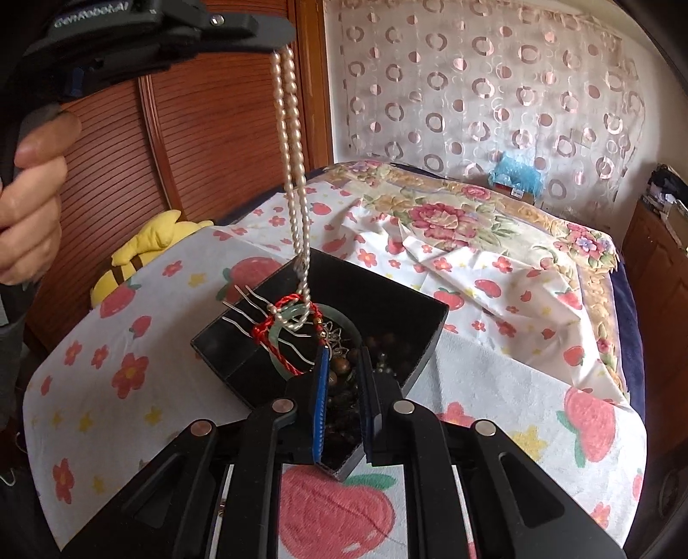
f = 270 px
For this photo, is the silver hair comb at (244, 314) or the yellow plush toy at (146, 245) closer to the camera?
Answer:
the silver hair comb
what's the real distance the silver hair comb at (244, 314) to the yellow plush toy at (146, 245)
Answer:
about 52 centimetres
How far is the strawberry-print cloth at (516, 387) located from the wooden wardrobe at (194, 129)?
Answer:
about 104 centimetres
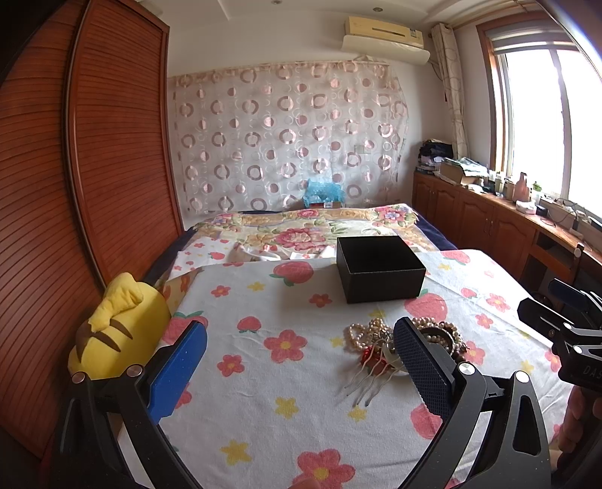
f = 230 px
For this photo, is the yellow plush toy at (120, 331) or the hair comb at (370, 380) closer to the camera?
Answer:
the hair comb
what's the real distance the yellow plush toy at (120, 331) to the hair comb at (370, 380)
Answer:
about 53 centimetres
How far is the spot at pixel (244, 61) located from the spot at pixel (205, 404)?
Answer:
about 241 centimetres
